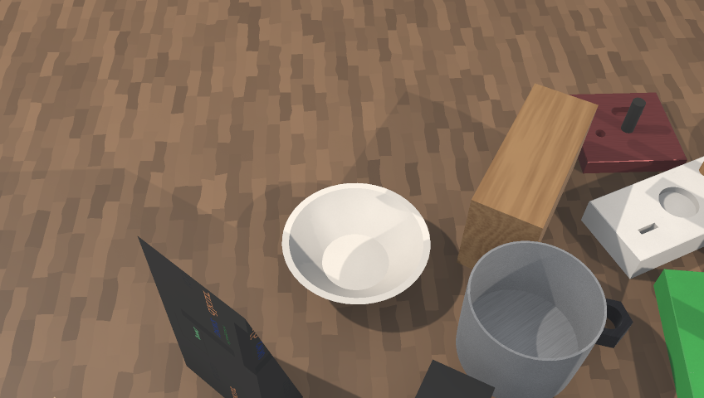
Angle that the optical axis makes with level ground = 51 degrees
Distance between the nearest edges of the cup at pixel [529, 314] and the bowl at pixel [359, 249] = 3.0 centimeters
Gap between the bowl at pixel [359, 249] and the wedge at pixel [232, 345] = 4.9 centimeters
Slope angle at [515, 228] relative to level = 90 degrees
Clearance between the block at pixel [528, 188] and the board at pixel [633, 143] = 0.7 centimeters
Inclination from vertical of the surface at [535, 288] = 2 degrees
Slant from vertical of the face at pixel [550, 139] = 90 degrees
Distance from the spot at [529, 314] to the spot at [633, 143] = 17.3 centimeters
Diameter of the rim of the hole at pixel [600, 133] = 0.8 centimeters
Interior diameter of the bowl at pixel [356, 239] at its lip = 8.5 centimeters
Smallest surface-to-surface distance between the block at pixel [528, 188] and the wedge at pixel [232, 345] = 13.5 centimeters
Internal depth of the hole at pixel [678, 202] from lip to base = 0.5 centimeters
